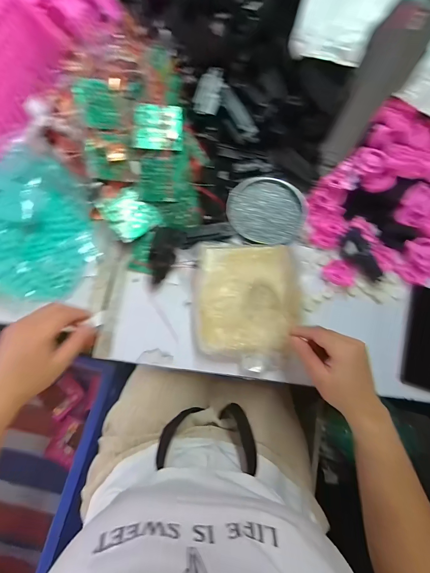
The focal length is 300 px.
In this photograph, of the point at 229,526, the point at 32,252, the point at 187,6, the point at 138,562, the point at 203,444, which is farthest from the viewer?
the point at 187,6

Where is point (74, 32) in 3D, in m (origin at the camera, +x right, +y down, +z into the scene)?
(-0.273, -0.493, 0.573)

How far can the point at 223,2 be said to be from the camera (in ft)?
1.734

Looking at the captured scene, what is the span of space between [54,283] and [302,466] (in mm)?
509

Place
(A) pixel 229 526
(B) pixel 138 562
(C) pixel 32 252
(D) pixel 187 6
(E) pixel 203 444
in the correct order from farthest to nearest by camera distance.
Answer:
(D) pixel 187 6 → (C) pixel 32 252 → (E) pixel 203 444 → (A) pixel 229 526 → (B) pixel 138 562

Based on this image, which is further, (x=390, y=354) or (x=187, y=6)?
(x=187, y=6)

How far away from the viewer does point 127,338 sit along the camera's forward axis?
476 mm

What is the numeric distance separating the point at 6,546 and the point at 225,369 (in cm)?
95.8

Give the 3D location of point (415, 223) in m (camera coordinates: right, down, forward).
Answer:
(0.354, -0.111, 0.522)

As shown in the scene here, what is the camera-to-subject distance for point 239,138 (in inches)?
21.62

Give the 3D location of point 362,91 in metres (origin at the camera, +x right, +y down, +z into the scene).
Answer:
(0.140, -0.186, 0.281)

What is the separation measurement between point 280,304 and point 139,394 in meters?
0.286

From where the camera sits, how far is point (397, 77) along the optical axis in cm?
25.5

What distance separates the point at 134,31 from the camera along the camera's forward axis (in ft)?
1.738

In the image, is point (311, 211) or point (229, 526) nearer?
point (229, 526)

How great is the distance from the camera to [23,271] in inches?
18.19

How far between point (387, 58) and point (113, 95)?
39.5 cm

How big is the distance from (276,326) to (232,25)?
546 millimetres

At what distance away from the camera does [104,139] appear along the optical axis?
1.548ft

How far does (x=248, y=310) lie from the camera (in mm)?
457

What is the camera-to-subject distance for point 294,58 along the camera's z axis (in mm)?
508

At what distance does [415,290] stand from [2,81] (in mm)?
808

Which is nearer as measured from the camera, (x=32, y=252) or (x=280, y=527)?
(x=280, y=527)
